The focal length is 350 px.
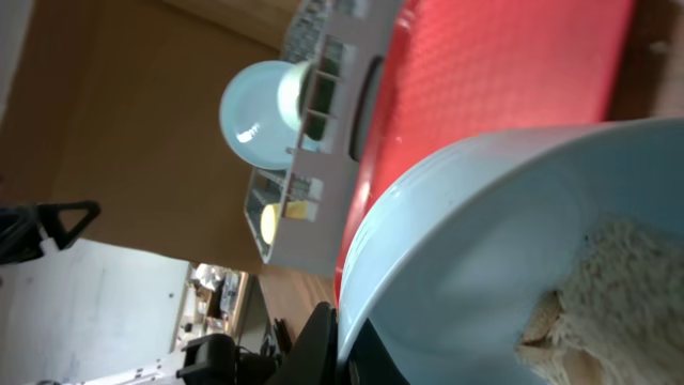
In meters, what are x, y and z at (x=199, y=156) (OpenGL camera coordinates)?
(-0.405, 0.101, -1.006)

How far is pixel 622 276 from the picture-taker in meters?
0.121

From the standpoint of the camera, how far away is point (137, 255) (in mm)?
2321

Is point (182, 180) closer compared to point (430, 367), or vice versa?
point (430, 367)

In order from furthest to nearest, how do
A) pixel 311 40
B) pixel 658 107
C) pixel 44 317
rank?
pixel 44 317
pixel 311 40
pixel 658 107

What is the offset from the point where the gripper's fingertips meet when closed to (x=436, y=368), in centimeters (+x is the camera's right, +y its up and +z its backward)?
(3.6, -3.0, -3.2)

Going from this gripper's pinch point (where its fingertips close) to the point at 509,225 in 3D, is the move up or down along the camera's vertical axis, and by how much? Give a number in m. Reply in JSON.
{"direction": "up", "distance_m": 0.024}

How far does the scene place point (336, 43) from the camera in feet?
1.492

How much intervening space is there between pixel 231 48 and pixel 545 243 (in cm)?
105.0

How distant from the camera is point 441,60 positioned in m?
0.352

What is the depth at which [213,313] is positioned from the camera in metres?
2.084

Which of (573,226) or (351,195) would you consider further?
(351,195)

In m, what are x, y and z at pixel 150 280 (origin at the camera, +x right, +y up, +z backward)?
(-1.287, -0.609, -2.354)

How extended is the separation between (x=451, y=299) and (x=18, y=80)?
117.0 cm

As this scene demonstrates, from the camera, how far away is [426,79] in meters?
0.371

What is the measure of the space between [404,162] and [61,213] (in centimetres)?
43.7

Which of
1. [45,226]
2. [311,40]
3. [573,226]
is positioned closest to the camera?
[573,226]

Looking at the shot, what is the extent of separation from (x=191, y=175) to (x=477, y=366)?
1006 mm

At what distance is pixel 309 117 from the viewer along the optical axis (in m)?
0.458

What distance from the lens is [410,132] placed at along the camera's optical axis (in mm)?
379

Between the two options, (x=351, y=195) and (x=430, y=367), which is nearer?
(x=430, y=367)

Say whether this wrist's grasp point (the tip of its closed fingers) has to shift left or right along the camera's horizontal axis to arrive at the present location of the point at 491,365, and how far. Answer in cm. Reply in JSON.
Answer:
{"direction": "right", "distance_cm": 5.8}

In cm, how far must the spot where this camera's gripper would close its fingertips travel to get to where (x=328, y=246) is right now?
38.6

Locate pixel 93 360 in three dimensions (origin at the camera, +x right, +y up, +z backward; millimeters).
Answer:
(-1650, -1141, -2311)

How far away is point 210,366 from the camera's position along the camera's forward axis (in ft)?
1.561

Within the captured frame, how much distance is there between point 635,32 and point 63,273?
2.884 m

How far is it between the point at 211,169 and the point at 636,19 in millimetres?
992
